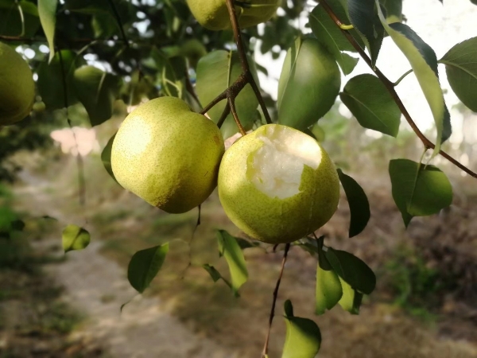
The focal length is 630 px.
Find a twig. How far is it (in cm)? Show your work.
Pixel: (69, 122)
Edges: (58, 51), (83, 205)
Size in pixels = √((83 - 58)² + (205 - 51)²) = 156 px
Physical size ≈ 14.5 cm
Distance from the camera = focal length × physical size / size in pixels = 630 × 14.5 / 156 = 58.6 cm
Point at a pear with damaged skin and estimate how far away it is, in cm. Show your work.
Pixel: (278, 184)
Edges: (222, 161), (335, 210)
Size in pixels = √((335 - 222)² + (210 - 161)²) = 123 px
Physical size ≈ 7.7 cm
Distance from the camera = focal length × physical size / size in pixels = 630 × 7.7 / 123 = 39.4 cm
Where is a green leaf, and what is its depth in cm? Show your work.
Pixel: (307, 83)
Edges: (297, 129), (316, 39)
Size in pixels = √((316 - 297)² + (129 - 39)²) = 92 px
Physical size ≈ 6.3 cm
Distance from the camera = focal length × physical size / size in pixels = 630 × 6.3 / 92 = 43.1 cm
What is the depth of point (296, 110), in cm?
42.9
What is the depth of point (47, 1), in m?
0.442
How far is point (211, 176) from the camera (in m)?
0.414
